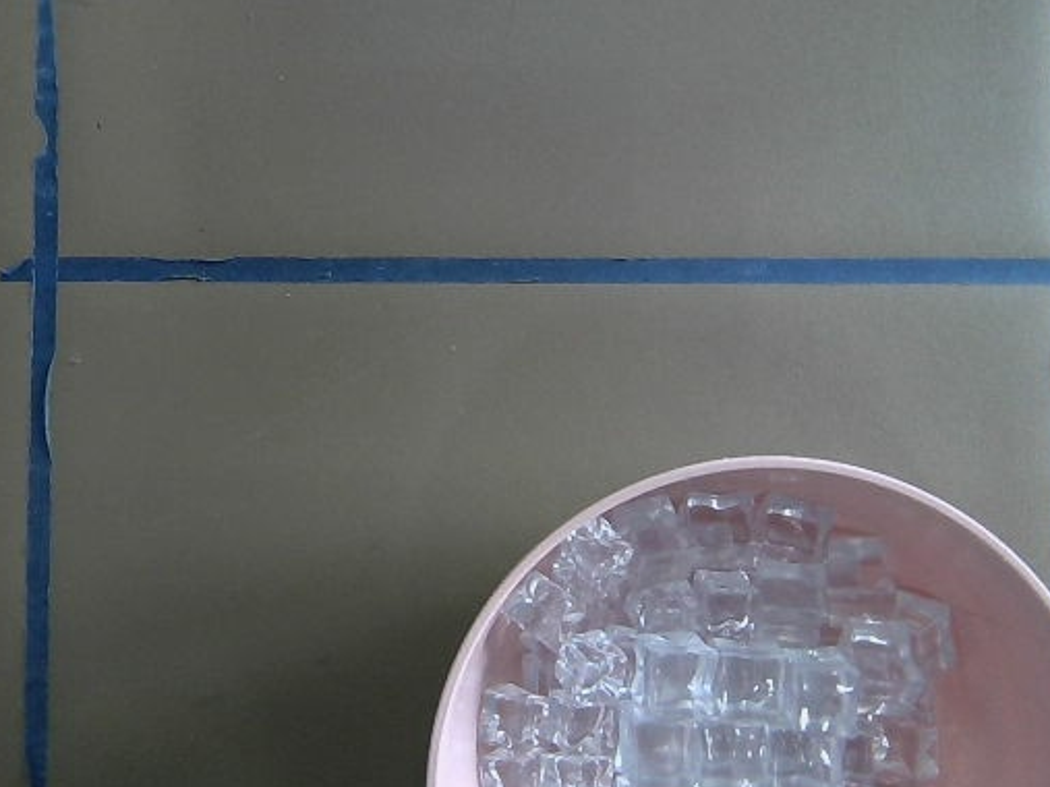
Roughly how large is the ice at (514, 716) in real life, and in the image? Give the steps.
Real span: about 2.3 cm
Opposite edges: (479, 716), (545, 716)
Span in pixels = 545 - 479 = 66 px
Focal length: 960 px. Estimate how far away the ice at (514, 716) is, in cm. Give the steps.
Distance from the camera = focal length * real span / span in pixels = 960 * 2.3 / 66 = 33.5 cm
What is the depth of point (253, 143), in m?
0.383
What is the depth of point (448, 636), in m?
0.379
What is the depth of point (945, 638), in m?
0.325
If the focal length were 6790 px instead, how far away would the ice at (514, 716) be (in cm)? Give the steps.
Distance from the camera = focal length * real span / span in pixels = 6790 * 2.3 / 66 = 236.6 cm
